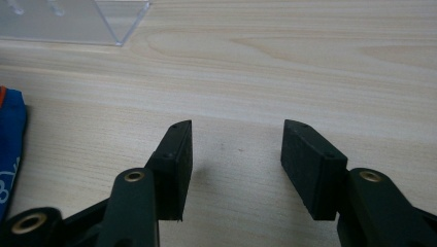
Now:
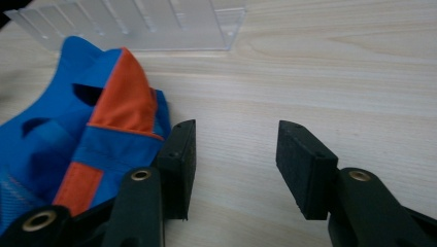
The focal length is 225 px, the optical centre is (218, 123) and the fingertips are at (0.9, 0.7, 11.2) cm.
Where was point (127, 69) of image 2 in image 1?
out of view
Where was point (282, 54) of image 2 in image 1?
[179, 53]
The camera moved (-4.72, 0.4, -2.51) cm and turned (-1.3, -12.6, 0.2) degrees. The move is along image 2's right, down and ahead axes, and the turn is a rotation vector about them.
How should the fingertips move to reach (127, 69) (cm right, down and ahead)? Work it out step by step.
Match in image 1: out of view, so can't triangulate
Estimated depth: about 14.2 cm
Right of the camera = (x - centre x) * depth / focal length = (127 - 218) * 14.2 / 225 = -5.7 cm
Down from the camera = (y - centre y) * depth / focal length = (69 - 123) * 14.2 / 225 = -3.4 cm
From the fingertips = (right, down, depth) - fingertips = (-5.7, -3.4, 14.2) - (0.9, 0.7, 11.2) = (-6.6, -4.1, 3.0) cm
Would closing now pinch that exact spot? no
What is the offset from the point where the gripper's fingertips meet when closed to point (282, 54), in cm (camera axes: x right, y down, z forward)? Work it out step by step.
Match in image 1: (179, 53)
Lens distortion: small
Corrected for the turn = (179, 53) rotated by (1.3, 12.6, -0.2) degrees = (229, 48)
Disparity in x = 229 - 282 = -53 px
Pixels from centre = 229 - 218 = 11 px
Depth = (focal length * move right - pixels from centre * move ahead) / disparity = (225 * (-4.72) - 11 * (-2.51)) / (-53) = (-1062 - (-27.61)) / (-53) = -1034.39 / (-53) = 19.5 cm
Right of the camera = (x - centre x) * depth / focal length = (282 - 218) * 19.5 / 225 = 5.5 cm
Down from the camera = (y - centre y) * depth / focal length = (54 - 123) * 19.5 / 225 = -6.0 cm
From the fingertips = (right, down, depth) - fingertips = (5.5, -6.0, 19.5) - (0.9, 0.7, 11.2) = (4.6, -6.7, 8.3) cm
Would closing now pinch that exact spot? no
